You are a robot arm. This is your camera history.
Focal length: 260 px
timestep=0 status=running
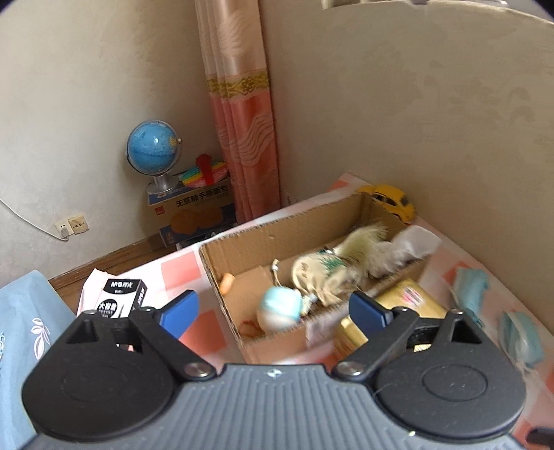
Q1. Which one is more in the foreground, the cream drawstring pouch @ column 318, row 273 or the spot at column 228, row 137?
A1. the cream drawstring pouch @ column 318, row 273

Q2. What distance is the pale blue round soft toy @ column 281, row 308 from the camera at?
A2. roughly 23.1 cm

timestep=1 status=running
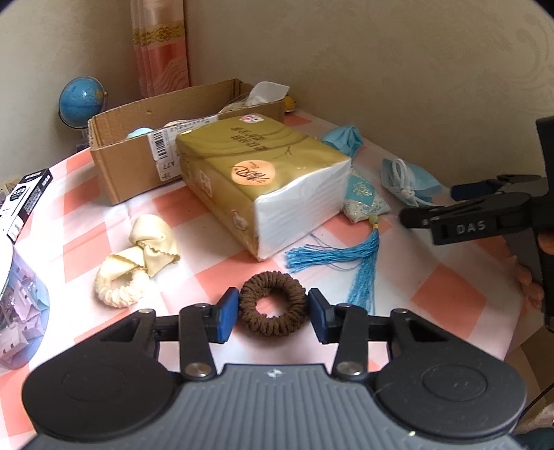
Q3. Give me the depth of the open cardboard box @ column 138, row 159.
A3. roughly 22.2 cm

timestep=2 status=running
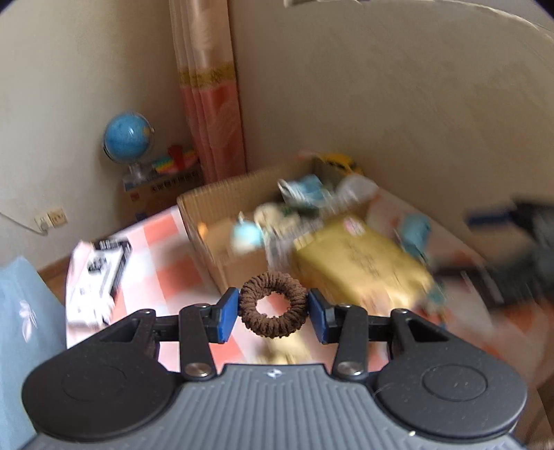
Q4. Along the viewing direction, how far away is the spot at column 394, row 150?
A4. roughly 40.5 cm

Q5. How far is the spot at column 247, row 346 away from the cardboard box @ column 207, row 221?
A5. roughly 19.5 cm

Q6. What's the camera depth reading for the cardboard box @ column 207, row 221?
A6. roughly 37.2 cm

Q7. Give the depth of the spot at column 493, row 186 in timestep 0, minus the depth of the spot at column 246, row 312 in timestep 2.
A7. 10.8 cm

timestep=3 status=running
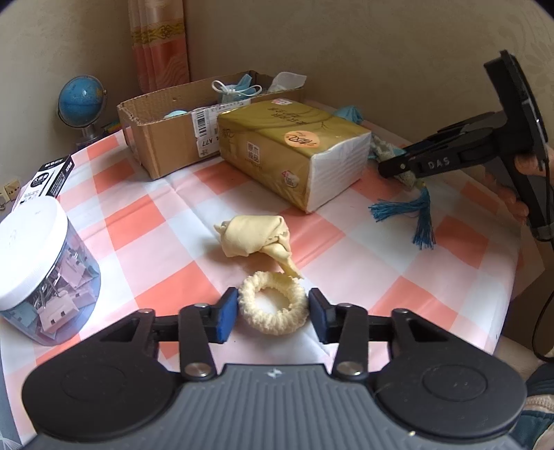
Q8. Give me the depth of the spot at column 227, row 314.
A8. roughly 11.8 cm

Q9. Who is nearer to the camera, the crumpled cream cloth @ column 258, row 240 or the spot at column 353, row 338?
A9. the spot at column 353, row 338

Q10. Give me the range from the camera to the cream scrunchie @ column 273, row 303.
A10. roughly 15.9 cm

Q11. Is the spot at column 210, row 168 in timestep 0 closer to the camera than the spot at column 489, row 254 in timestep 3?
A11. no

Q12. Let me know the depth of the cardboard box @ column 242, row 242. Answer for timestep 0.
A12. roughly 30.2 cm

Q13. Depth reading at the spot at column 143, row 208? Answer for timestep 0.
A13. roughly 109.8 cm

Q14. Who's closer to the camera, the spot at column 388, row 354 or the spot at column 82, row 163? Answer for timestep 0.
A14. the spot at column 388, row 354

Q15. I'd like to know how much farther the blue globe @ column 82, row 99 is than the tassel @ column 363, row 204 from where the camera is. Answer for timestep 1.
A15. roughly 44.1 cm

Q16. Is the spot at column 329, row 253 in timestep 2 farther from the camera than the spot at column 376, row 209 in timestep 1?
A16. yes

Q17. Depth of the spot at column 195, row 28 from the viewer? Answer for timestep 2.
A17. roughly 54.8 cm

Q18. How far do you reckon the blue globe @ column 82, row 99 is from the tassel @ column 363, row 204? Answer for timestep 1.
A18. roughly 102.0 cm

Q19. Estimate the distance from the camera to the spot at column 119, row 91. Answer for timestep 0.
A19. roughly 78.0 cm

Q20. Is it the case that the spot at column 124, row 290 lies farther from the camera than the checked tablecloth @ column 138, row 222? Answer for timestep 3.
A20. no

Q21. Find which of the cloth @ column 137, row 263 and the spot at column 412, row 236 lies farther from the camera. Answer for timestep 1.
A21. the spot at column 412, row 236

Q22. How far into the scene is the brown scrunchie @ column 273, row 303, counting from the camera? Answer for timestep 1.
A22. roughly 16.4 cm

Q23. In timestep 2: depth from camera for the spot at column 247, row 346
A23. roughly 25.0 cm

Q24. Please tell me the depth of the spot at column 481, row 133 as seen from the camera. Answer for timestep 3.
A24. roughly 14.3 cm

